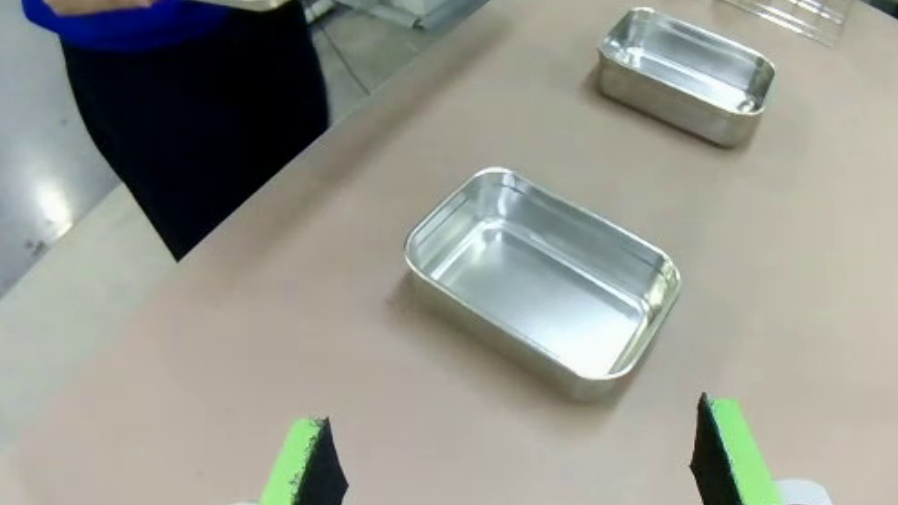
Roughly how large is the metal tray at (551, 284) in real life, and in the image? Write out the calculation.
Physical size ~ 19.3 cm
Edge pixels: (438, 208), (648, 345)
Apparent size = sqrt((648 - 438)**2 + (345 - 208)**2) = 251 px
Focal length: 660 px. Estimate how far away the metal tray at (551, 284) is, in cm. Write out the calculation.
Distance = focal length * physical size / apparent size = 660 * 19.3 / 251 = 50.7 cm
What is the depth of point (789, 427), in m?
0.459
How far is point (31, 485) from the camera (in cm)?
36.6
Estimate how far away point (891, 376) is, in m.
0.493
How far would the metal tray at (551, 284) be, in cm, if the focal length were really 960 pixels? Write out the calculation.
Distance = focal length * physical size / apparent size = 960 * 19.3 / 251 = 73.8 cm
